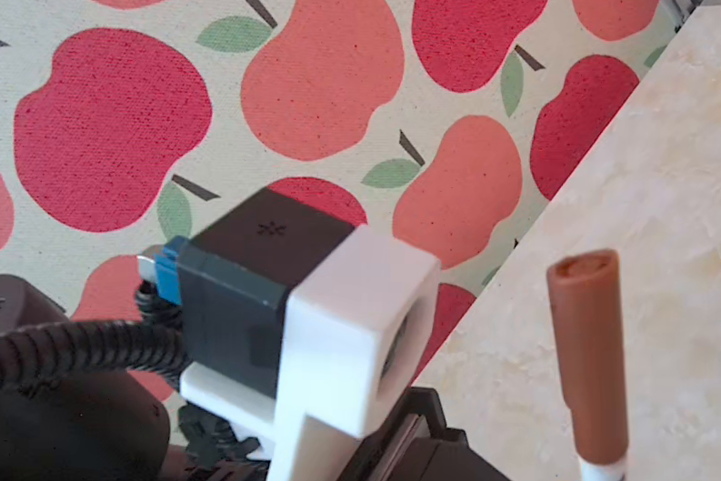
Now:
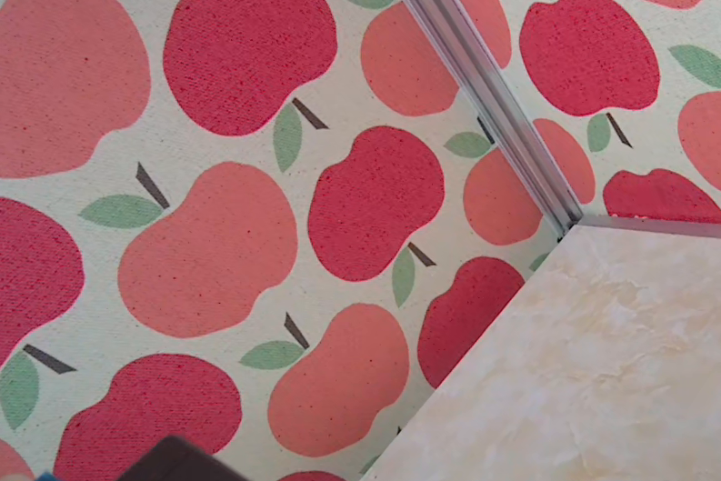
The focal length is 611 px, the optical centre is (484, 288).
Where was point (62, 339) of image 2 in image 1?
[202, 168]
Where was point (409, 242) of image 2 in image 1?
[516, 44]
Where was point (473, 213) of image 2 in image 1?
[581, 5]
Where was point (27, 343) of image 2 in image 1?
[174, 173]
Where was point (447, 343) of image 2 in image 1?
[560, 152]
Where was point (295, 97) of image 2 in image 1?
out of view
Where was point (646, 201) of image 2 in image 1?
out of view
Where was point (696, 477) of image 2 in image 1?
out of view
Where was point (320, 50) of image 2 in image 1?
out of view
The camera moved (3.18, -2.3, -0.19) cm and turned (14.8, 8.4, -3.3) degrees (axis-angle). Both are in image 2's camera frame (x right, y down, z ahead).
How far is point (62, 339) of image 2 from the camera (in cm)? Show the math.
In image 1: (202, 168)
Lens distortion: small, but non-square pixels can throw off triangulation
Depth by eye ≈ 58.0 cm
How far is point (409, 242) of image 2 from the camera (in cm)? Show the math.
In image 1: (516, 44)
Lens distortion: small, but non-square pixels can throw off triangulation
Depth by eye ≈ 75.8 cm
